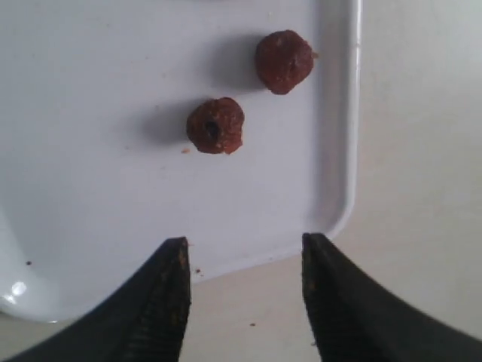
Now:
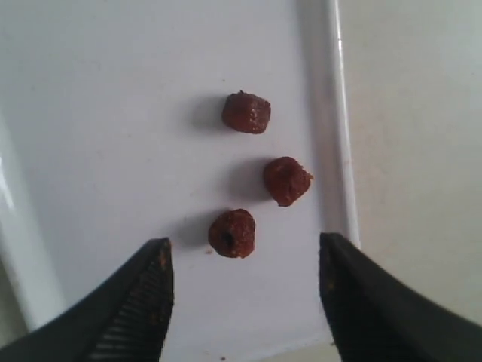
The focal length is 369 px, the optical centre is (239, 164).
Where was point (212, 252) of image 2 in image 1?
[189, 150]
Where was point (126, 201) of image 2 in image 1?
[78, 80]
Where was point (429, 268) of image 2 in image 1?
[424, 175]
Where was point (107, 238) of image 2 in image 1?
[55, 128]
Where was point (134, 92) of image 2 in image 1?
out of view
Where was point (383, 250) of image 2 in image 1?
[380, 154]
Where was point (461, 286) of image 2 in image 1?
[451, 195]
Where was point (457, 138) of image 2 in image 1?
[476, 24]
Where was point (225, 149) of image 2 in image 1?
[208, 16]
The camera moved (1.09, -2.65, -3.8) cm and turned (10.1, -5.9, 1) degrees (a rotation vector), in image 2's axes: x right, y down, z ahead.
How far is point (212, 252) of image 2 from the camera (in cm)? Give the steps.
Match in image 1: (189, 150)
Lens distortion: small
Without the rotation = (189, 150) rotated by (-10.1, 5.9, -1) degrees = (227, 216)
Parallax in y = 216 - 252 = -36 px
Pixels from centre = 216 - 164 = 52 px
Depth = (focal length × move down - pixels from centre × move ahead) / parallax = (369 × (-2.65) - 52 × (-3.8)) / (-36) = (-977.85 - (-197.6)) / (-36) = -780.25 / (-36) = 21.7 cm
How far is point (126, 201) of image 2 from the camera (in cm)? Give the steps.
Match in image 1: (78, 80)
Lens distortion: small
Without the rotation = (78, 80) rotated by (-10.1, 5.9, -1) degrees = (124, 151)
Parallax in y = 151 - 201 = -50 px
Pixels from centre = 151 - 164 = -13 px
Depth = (focal length × move down - pixels from centre × move ahead) / parallax = (369 × (-2.65) - (-13) × (-3.8)) / (-50) = (-977.85 - 49.4) / (-50) = -1027.25 / (-50) = 20.5 cm
